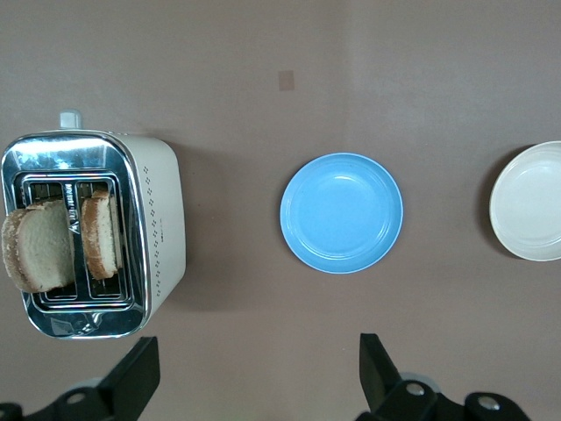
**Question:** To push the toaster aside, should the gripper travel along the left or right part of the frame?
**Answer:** Left

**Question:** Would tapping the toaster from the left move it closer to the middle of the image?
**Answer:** Yes

